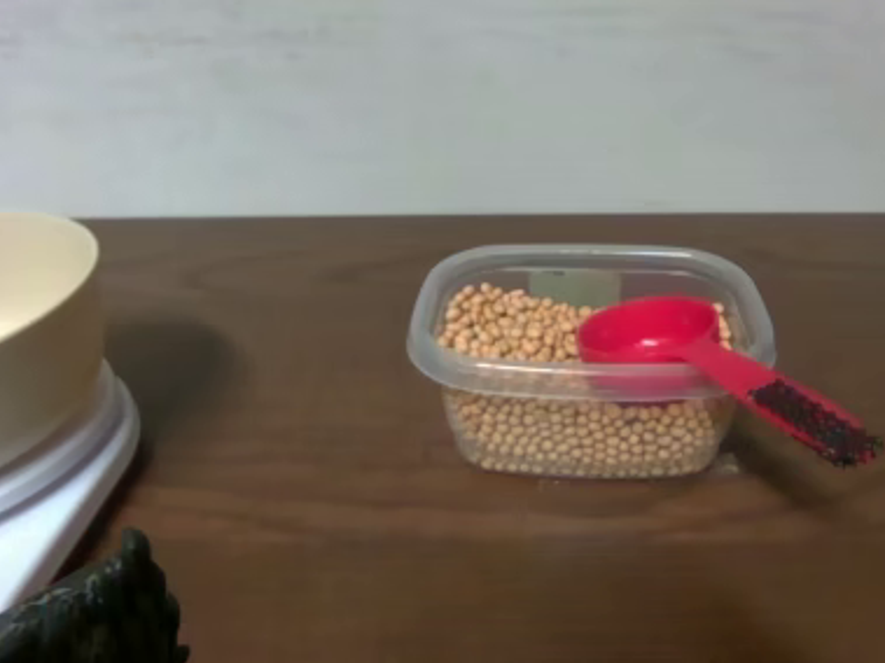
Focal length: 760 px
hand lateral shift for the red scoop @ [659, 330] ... 0.060 metres to the right
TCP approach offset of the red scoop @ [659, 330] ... 0.246 metres
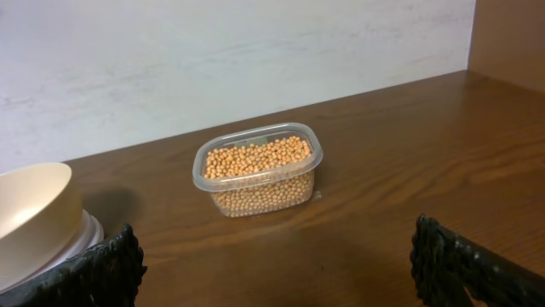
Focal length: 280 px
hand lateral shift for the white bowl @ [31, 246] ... 0.228 metres to the left
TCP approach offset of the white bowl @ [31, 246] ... 0.126 metres
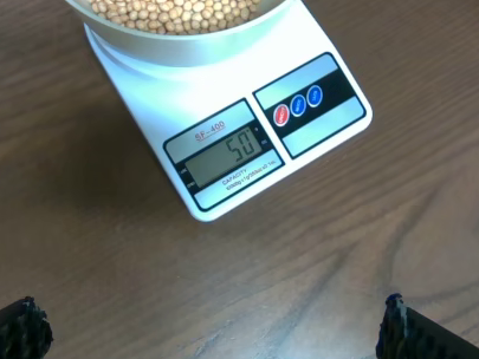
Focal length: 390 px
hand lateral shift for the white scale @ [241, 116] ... 0.017 metres to the right
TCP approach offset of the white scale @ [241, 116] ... 0.196 metres
